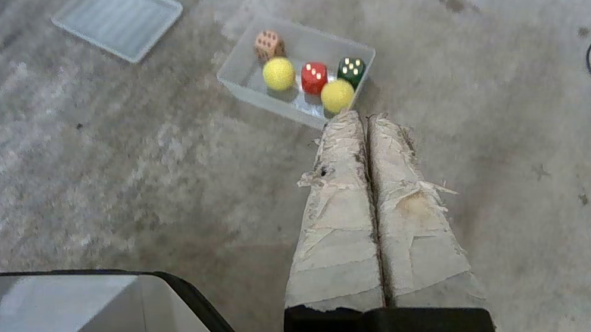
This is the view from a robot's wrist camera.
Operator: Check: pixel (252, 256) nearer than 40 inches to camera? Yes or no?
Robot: yes
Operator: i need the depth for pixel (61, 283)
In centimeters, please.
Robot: 45.7 centimeters
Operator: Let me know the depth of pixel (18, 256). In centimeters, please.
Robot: 75.5 centimeters
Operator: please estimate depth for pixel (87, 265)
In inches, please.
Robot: 28.7 inches
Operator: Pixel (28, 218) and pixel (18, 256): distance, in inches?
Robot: 2.7 inches
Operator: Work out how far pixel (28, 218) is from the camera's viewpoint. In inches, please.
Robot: 30.7 inches
